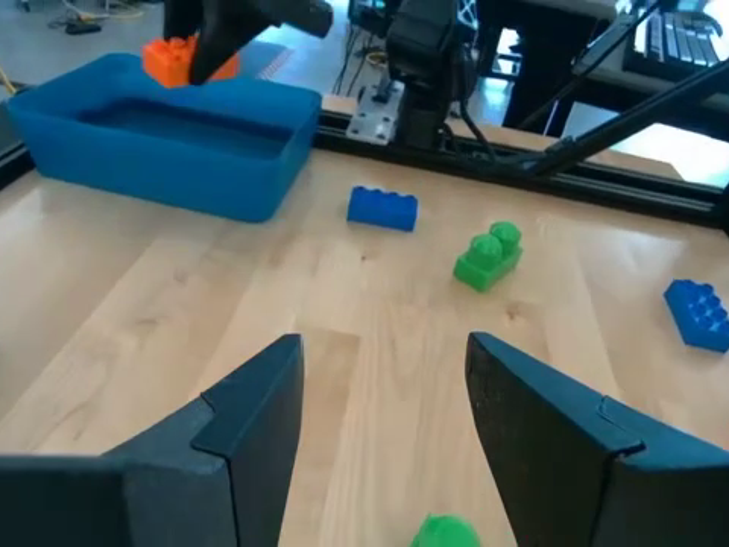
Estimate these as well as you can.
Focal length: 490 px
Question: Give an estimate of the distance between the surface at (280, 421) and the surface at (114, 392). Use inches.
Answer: It's about 9.8in.

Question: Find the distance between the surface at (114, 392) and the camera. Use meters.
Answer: Close to 0.286m.

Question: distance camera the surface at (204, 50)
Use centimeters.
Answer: Somewhere near 33.9cm.

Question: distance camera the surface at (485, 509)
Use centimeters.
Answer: About 27.1cm from the camera.

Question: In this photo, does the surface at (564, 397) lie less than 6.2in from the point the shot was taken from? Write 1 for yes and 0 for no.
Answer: 1

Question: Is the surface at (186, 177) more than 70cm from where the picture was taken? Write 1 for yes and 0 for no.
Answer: 0

